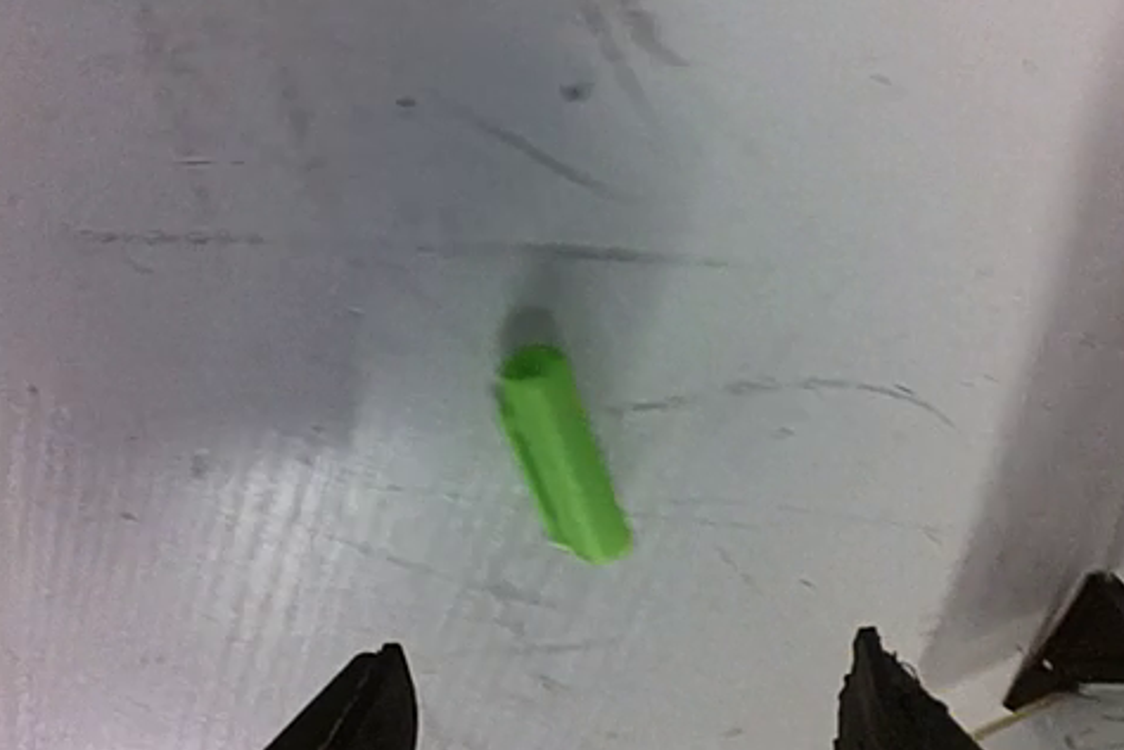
From where the picture was taken, the green cap is about 131 mm away.
Width-wise, the green cap comes in at 14 mm.
